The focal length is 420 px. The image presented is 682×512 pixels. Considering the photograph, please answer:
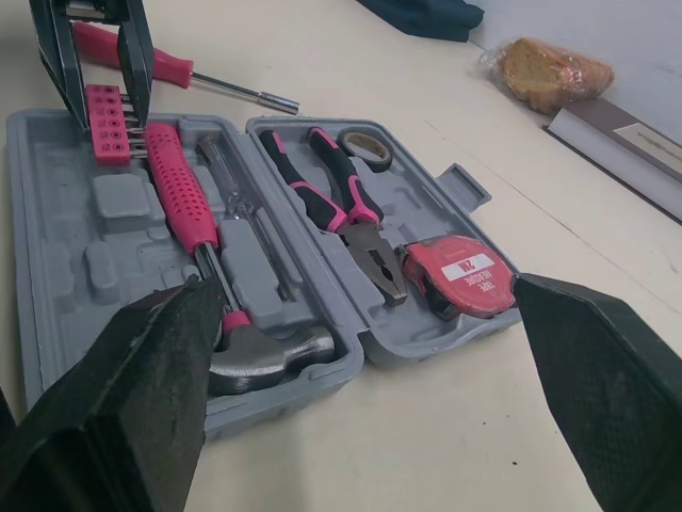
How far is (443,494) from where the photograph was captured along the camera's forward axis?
0.169 meters

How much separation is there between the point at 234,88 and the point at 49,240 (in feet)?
0.696

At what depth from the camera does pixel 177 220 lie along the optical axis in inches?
8.04

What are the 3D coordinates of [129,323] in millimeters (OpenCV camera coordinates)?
(-34, 11, 66)

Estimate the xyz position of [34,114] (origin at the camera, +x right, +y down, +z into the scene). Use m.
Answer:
(-0.162, -0.073, 0.215)

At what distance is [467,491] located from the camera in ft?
0.567

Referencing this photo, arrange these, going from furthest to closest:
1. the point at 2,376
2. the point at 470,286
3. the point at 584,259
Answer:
1. the point at 584,259
2. the point at 470,286
3. the point at 2,376

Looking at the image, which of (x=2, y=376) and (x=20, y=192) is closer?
(x=2, y=376)

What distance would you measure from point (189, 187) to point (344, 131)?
14.9cm

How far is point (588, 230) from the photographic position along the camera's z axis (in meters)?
0.377

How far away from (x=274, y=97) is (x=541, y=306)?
31.6cm

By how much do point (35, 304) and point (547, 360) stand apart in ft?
0.554

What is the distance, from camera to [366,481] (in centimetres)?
16.3

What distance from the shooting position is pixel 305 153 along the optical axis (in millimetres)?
292

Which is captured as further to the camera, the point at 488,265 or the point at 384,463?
the point at 488,265

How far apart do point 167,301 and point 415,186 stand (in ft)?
0.831

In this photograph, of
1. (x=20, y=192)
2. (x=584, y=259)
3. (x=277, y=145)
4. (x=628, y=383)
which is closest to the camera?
(x=628, y=383)

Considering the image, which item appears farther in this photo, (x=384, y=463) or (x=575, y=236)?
(x=575, y=236)

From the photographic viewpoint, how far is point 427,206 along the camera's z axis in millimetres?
290

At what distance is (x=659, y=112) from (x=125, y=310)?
2.514 ft

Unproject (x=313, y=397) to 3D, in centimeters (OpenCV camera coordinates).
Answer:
(-1.2, 5.7, 16.6)

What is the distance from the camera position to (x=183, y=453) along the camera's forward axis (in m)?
0.070

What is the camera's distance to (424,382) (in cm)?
20.4
